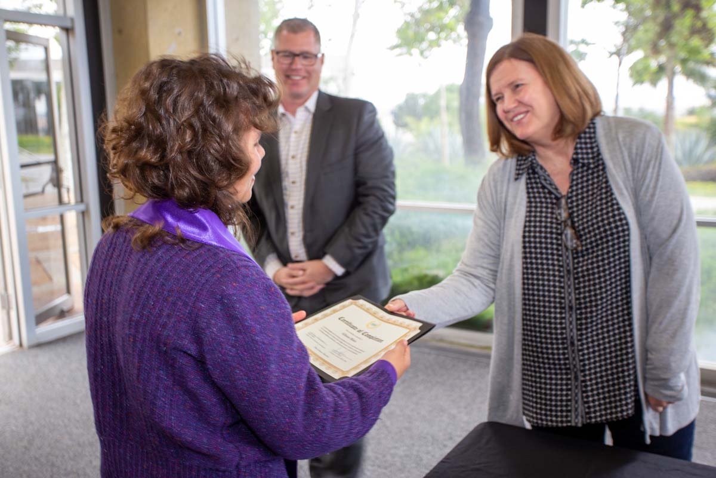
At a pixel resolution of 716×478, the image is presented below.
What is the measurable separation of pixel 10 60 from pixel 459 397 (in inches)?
137

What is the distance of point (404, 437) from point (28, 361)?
2.52 metres

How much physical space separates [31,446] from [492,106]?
260 centimetres

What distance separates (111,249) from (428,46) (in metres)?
3.24

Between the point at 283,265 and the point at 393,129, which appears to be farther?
the point at 393,129

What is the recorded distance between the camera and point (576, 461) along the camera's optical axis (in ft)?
4.19

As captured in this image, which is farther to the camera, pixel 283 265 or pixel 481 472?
pixel 283 265

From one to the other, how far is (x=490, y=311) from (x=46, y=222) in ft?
10.3

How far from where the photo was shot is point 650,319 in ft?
5.06

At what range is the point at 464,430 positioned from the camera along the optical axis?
9.64 feet

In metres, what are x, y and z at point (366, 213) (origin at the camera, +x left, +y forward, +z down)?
(-0.03, 2.40, -0.10)

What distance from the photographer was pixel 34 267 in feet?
13.9

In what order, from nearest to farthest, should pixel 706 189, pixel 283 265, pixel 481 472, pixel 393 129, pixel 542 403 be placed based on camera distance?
1. pixel 481 472
2. pixel 542 403
3. pixel 283 265
4. pixel 706 189
5. pixel 393 129

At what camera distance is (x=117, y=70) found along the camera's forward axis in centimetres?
423

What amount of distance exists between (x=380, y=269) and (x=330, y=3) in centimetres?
237

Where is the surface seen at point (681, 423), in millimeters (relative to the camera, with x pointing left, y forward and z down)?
(-844, 1562, 481)

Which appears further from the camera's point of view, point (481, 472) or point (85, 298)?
point (481, 472)

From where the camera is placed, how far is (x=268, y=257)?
2.48 m

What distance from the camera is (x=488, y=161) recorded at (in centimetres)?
382

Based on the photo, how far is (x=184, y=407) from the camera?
0.94m

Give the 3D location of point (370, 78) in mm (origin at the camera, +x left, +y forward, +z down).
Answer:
(-84, 4094, -1097)

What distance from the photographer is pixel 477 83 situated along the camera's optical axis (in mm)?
3727

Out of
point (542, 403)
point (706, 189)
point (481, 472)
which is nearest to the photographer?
point (481, 472)
